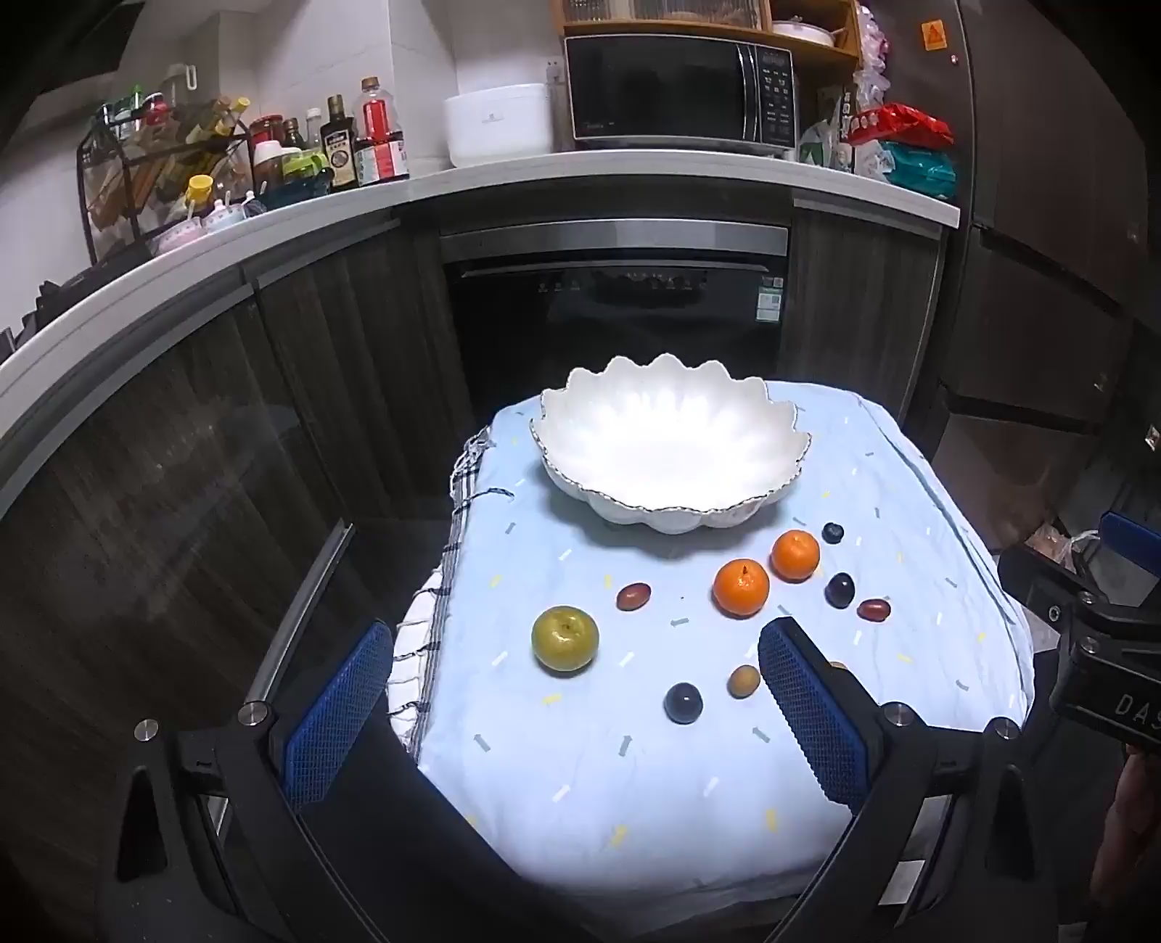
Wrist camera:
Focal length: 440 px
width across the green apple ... 1.9 inches.
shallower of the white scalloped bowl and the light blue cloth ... The light blue cloth.
